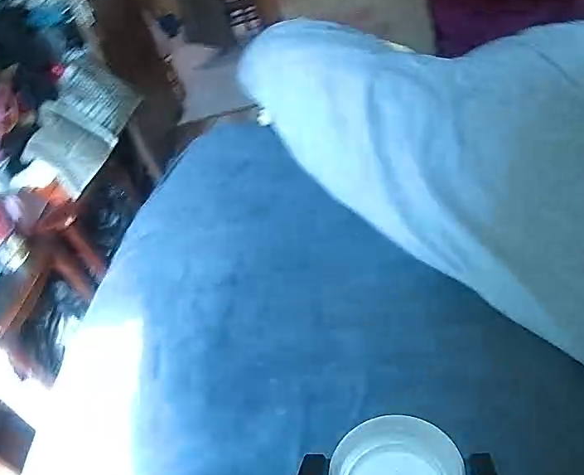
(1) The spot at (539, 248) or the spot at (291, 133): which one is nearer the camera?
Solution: the spot at (539, 248)
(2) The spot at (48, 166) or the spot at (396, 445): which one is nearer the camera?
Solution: the spot at (396, 445)
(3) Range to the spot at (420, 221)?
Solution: 0.681 metres
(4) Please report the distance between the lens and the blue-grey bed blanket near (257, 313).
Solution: 0.707 metres
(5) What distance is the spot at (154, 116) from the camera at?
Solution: 2.405 metres
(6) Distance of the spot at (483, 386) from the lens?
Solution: 0.517 metres
